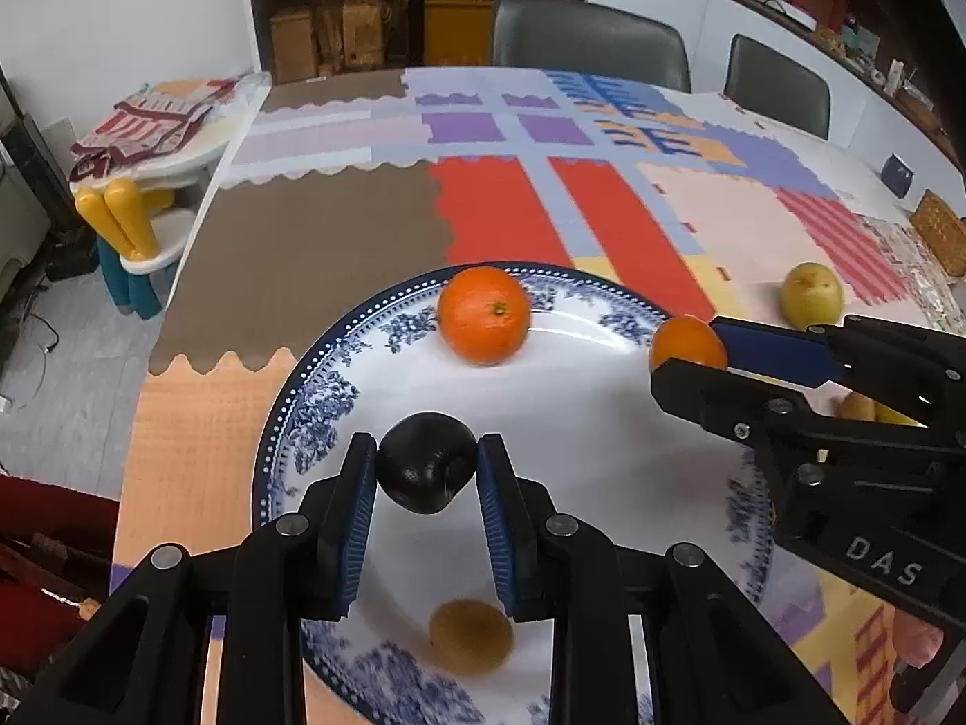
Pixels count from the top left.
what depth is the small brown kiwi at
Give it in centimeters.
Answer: Looks like 10 cm.
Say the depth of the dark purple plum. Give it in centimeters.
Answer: I'd say 11 cm.
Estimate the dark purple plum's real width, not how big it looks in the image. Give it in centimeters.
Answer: 3 cm, roughly.
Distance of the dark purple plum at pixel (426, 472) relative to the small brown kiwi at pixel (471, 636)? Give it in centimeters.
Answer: Straight line: 5 cm.
